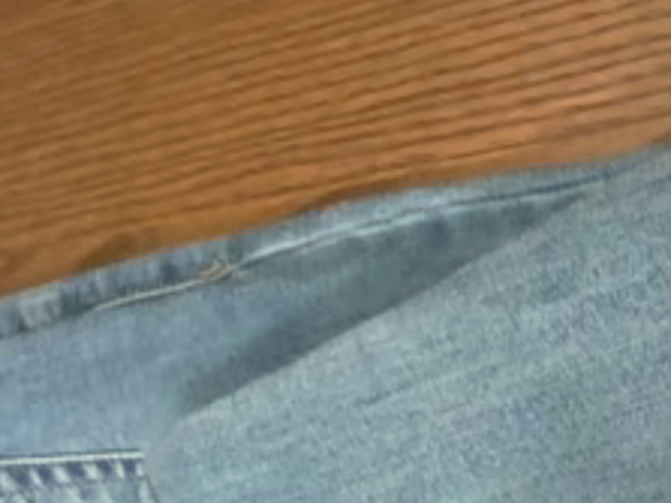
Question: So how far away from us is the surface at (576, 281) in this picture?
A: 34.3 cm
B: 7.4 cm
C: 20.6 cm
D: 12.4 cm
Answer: C

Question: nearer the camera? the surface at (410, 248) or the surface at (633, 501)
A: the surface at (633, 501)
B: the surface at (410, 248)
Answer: A

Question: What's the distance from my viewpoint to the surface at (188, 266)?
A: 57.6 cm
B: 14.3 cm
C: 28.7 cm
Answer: C

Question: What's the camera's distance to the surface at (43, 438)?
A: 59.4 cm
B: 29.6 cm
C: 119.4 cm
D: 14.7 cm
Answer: B

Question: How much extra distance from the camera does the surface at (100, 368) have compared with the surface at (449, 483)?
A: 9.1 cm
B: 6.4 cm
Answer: B

